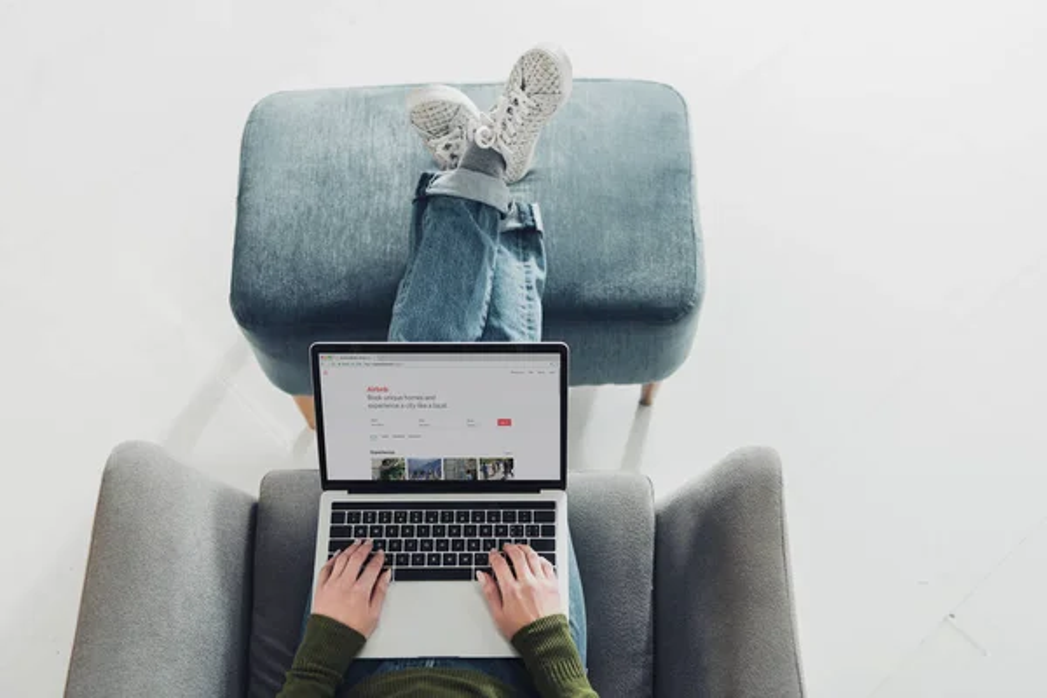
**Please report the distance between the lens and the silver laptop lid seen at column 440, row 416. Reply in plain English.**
The distance between the lens and the silver laptop lid seen at column 440, row 416 is 191.1 cm.

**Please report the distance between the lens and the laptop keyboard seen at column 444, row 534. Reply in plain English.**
The distance between the lens and the laptop keyboard seen at column 444, row 534 is 193.9 cm.

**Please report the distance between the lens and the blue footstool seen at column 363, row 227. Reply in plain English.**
The distance between the lens and the blue footstool seen at column 363, row 227 is 215.9 cm.

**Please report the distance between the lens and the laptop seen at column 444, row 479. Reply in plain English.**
The distance between the lens and the laptop seen at column 444, row 479 is 194.9 cm.

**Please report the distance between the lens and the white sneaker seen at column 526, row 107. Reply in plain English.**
The distance between the lens and the white sneaker seen at column 526, row 107 is 208.7 cm.

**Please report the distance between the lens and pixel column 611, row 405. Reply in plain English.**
The distance between the lens and pixel column 611, row 405 is 249.5 cm.

